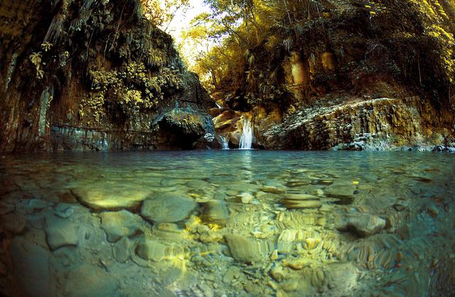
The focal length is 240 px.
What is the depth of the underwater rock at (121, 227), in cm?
118.1
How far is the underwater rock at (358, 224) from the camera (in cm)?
124.9
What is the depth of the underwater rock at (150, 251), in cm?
102.6
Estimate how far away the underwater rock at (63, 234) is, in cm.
110.7
